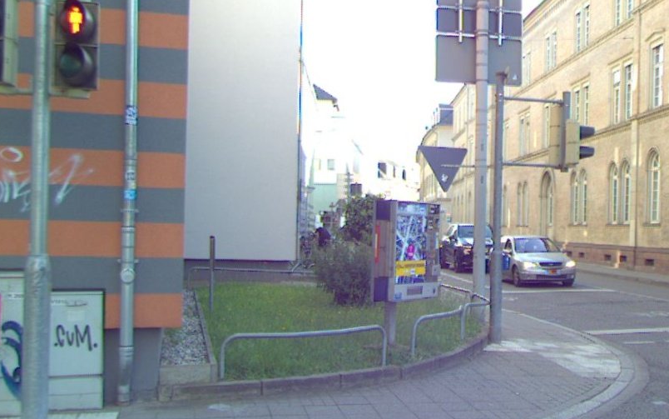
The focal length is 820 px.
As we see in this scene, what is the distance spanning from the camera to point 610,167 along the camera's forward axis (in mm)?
35759

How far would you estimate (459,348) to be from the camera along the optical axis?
9526mm

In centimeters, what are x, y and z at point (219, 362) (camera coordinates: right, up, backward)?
(-104, -136, -766)

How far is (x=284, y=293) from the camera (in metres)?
13.3

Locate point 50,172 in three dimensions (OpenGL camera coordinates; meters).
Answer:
(-2.26, 0.28, -6.84)

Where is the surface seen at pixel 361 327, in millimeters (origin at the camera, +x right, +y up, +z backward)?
(308, -1206, -8690)

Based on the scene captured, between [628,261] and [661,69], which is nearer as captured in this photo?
[661,69]

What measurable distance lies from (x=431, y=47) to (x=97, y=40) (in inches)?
290

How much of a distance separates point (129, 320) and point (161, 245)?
2.11ft

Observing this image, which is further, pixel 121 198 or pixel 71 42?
pixel 121 198

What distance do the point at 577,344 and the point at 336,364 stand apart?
4.22 meters

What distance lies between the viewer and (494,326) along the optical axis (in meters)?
10.9

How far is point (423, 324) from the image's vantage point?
393 inches

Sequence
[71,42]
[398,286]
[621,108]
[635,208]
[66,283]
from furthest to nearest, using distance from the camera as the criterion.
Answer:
[621,108] → [635,208] → [398,286] → [66,283] → [71,42]

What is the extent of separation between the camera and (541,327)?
1204 cm

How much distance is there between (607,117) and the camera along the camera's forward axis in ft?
118

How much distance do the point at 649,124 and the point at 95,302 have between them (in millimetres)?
27590

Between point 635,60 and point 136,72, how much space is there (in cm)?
2869

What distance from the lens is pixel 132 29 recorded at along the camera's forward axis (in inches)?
275

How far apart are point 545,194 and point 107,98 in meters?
42.0

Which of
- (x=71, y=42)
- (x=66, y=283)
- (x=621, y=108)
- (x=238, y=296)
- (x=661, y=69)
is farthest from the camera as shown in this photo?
(x=621, y=108)

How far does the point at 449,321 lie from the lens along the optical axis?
410 inches

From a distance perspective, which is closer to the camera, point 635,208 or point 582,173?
point 635,208
